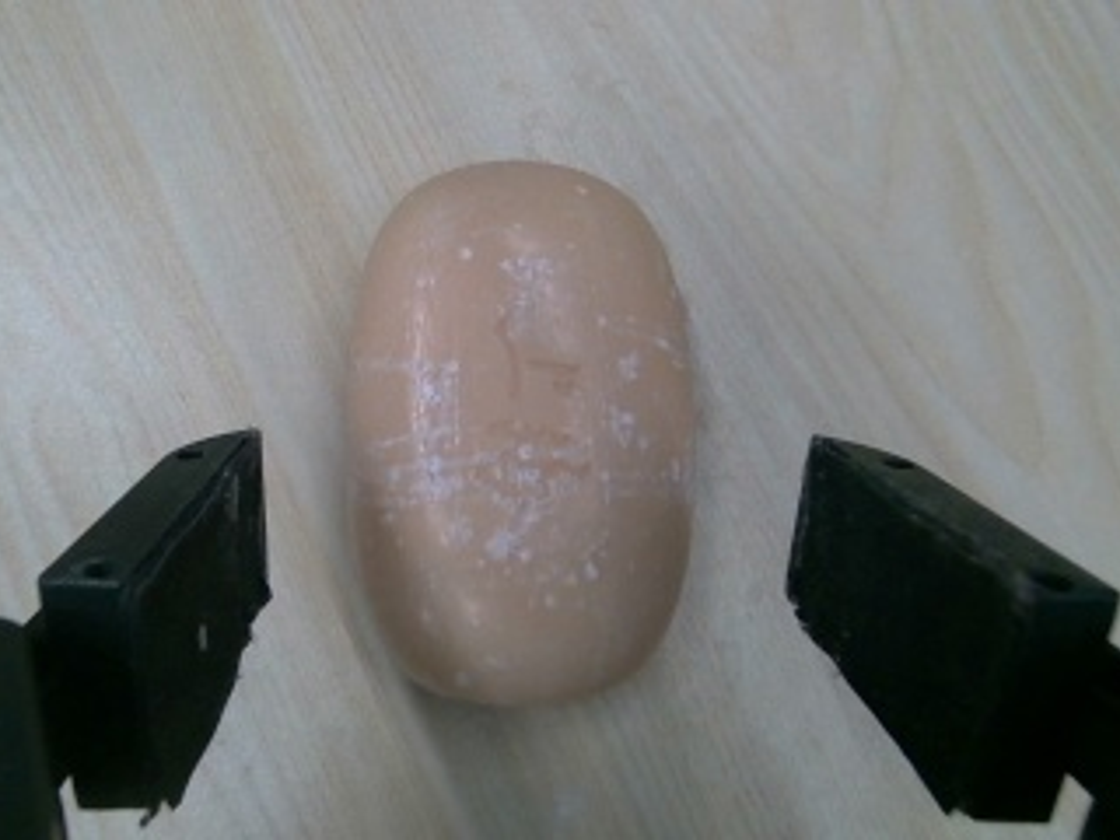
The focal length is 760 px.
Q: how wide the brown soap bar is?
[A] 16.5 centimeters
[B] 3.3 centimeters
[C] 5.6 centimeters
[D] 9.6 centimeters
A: C
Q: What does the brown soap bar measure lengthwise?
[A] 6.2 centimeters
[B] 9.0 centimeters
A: B
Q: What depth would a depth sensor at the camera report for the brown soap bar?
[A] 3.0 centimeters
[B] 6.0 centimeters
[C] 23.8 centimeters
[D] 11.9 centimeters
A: D
